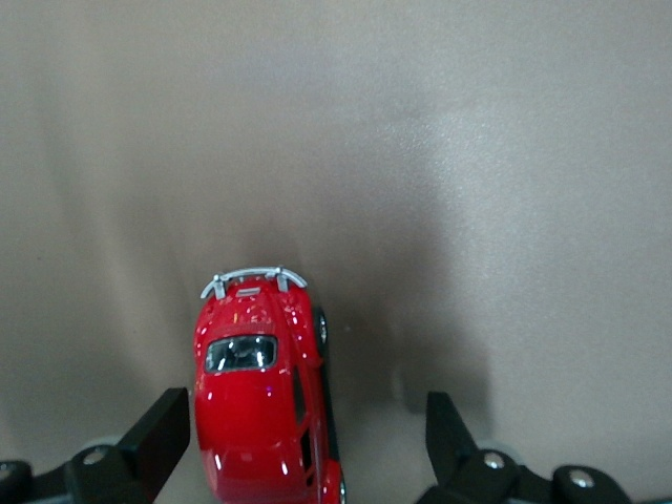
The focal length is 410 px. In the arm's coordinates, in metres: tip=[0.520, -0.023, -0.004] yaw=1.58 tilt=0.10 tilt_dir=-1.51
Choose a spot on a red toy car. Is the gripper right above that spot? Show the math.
Red toy car: pixel (265, 415)
Spot straight below the gripper: (311, 401)
Gap right in the image ≈ -0.007 m
Gap up in the image ≈ 0.017 m (measured in the arm's xy plane; from this camera angle, the point appears below the landing spot)
Image right, in the arm's axes = (cos(yaw), sin(yaw)) = (cos(1.58), sin(1.58)) = (-0.009, 1.000)
Image up, in the arm's axes = (-sin(yaw), cos(yaw)) = (-1.000, -0.009)
Move = gap right × image right + gap up × image up = -0.007 × (-0.009, 1.000) + 0.017 × (-1.000, -0.009) = (-0.017, -0.007) m
New position = tip + move = (0.520, -0.023) + (-0.017, -0.007) = (0.503, -0.030) m
Distance to move = √((-0.017)² + (-0.007)²) = 0.018 m
Lined up (within 0.02 m)? 0.018 < 0.02, so yes
